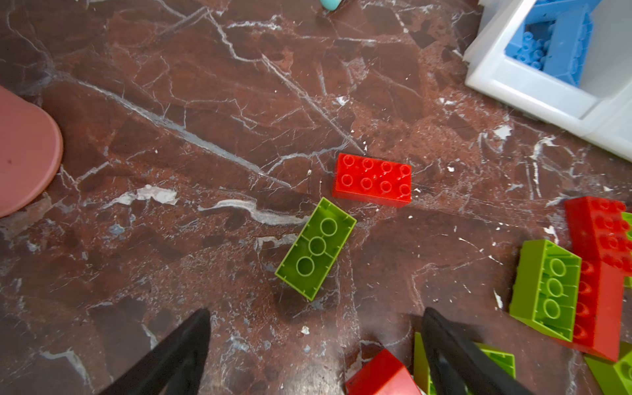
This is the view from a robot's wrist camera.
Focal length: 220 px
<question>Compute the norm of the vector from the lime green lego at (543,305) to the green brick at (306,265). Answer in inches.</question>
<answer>approx 7.3 in</answer>
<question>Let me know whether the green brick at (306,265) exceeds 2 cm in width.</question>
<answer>Yep</answer>
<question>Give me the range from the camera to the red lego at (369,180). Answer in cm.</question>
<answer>Around 17.8 cm.</answer>
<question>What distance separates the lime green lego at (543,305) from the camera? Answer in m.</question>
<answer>Depth: 0.171 m.</answer>
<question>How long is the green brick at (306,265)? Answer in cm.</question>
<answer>About 6.4 cm, I think.</answer>
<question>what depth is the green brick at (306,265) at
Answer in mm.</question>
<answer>It's about 162 mm away.</answer>
